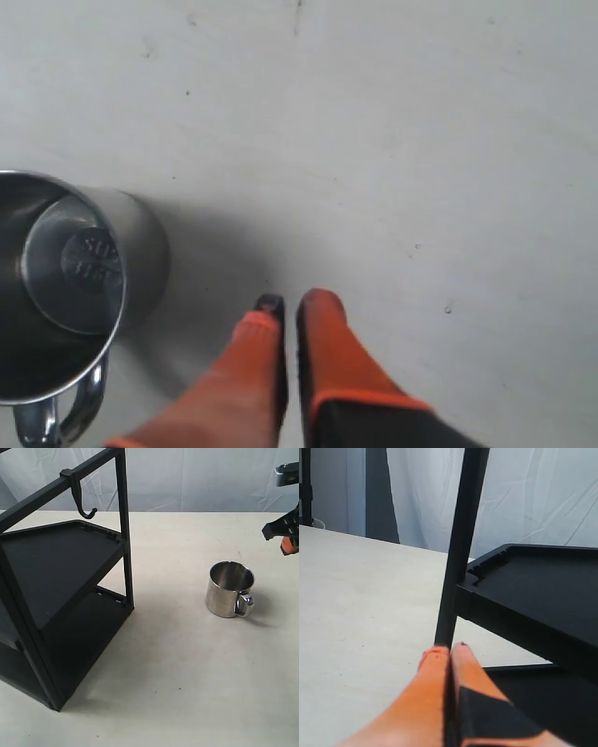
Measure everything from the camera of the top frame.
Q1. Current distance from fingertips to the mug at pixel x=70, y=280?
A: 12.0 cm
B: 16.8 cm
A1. B

